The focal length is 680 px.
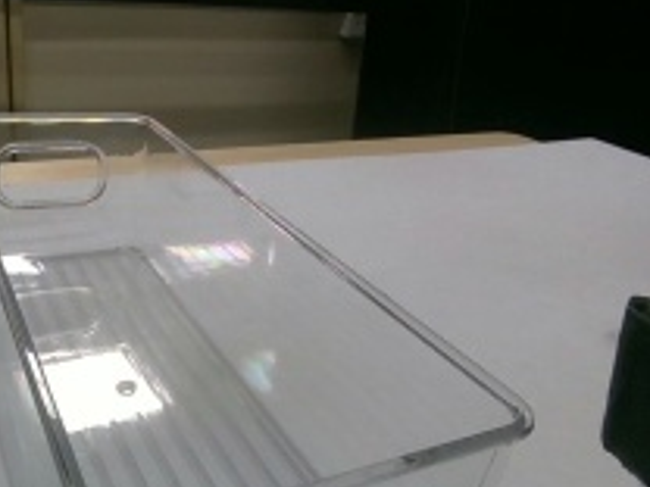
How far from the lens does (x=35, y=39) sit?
4.786 feet

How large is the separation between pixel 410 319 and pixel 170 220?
0.559ft

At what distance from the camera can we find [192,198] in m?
0.29

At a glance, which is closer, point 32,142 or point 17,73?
point 32,142

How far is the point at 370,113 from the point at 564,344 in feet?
4.30

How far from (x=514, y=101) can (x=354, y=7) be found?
0.42 m

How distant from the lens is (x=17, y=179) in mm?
331

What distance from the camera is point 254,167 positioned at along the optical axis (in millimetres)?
522

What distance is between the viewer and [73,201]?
337mm

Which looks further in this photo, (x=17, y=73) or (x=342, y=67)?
(x=342, y=67)

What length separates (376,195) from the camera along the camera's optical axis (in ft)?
1.66

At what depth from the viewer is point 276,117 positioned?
1.99 metres

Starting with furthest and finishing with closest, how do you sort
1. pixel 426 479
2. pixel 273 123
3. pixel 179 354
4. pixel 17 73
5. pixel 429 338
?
pixel 273 123
pixel 17 73
pixel 179 354
pixel 429 338
pixel 426 479

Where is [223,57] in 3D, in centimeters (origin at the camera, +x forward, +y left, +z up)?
(179.4, 27.1, 48.8)

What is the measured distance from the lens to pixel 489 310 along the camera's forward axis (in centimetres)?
36.6

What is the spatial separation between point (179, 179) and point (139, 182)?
46mm

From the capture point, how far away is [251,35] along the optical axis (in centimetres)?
182.7

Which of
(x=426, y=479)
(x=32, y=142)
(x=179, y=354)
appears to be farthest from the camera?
(x=32, y=142)

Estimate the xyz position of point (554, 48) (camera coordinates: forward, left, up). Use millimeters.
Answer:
(1535, -474, 408)

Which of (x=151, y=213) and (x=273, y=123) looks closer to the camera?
(x=151, y=213)

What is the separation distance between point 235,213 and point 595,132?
137.6 cm

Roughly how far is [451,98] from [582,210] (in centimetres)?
124.0

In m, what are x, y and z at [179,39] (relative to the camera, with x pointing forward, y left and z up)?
(1.691, 0.365, 0.511)
